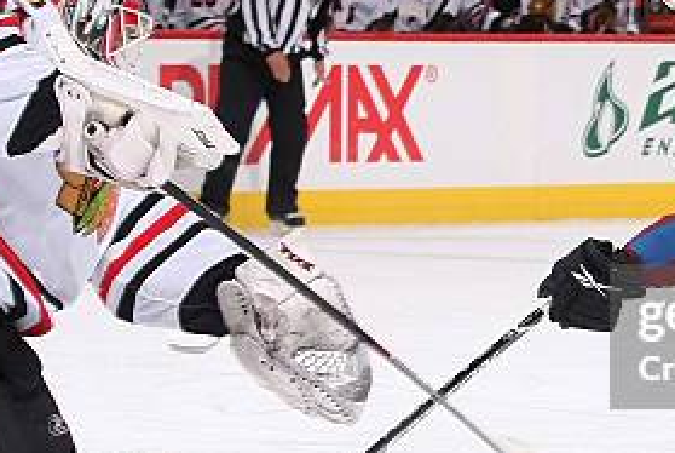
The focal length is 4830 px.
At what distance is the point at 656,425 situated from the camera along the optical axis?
1010 cm

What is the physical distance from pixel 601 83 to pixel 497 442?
434 inches

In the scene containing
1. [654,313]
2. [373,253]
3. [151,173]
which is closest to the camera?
[151,173]

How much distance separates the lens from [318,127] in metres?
18.1

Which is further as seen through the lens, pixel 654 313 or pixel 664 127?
pixel 664 127

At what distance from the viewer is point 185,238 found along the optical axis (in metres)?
7.20

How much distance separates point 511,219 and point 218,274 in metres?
11.4

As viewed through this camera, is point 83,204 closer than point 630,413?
Yes

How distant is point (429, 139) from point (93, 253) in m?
11.3

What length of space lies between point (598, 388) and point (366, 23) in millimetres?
7857

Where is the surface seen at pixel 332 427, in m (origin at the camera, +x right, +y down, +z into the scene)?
(-0.01, 0.41, 9.93)

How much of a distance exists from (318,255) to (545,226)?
2379 millimetres

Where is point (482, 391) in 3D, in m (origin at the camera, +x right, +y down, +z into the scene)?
(0.33, 0.37, 10.99)

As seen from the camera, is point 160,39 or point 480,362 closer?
point 480,362

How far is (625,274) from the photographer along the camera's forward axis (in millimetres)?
7183

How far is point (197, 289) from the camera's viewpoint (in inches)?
281

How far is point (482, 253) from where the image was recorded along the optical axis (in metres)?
16.3

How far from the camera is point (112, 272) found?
720cm

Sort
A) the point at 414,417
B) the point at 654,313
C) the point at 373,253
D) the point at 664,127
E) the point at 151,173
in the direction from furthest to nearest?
1. the point at 664,127
2. the point at 373,253
3. the point at 654,313
4. the point at 414,417
5. the point at 151,173

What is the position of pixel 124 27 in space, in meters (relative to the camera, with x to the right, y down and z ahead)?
(-0.30, -0.28, 6.76)

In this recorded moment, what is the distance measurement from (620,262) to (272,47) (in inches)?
400

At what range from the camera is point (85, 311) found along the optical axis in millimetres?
13457

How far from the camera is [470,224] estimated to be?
1825 centimetres
